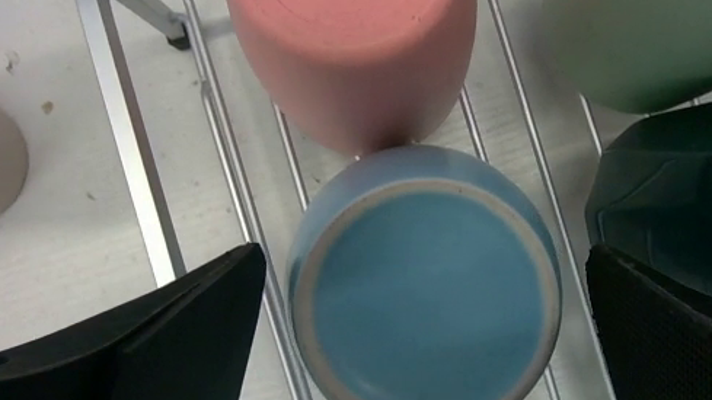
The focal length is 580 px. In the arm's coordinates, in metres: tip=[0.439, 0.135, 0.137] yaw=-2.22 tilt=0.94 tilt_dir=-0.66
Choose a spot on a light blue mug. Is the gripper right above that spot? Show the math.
Light blue mug: at (424, 265)
Where the gripper would land: (422, 249)
Gap right in the image ≈ 0.000 m
Gap up in the image ≈ -0.002 m
Image right, in the arm's axes = (cos(yaw), sin(yaw)) = (cos(-2.22), sin(-2.22)) = (-0.605, -0.797)
Image up, in the arm's axes = (-sin(yaw), cos(yaw)) = (0.797, -0.605)
Move = gap right * image right + gap up * image up = 0.000 * (-0.605, -0.797) + (-0.002) * (0.797, -0.605) = (-0.002, 0.001) m
Goal = tip + move = (0.439, 0.135) + (-0.002, 0.001) = (0.437, 0.136) m
Distance to move = sqrt((-0.002)^2 + 0.001^2) = 0.002 m
Lined up (within 0.02 m)? 0.002 < 0.02, so yes
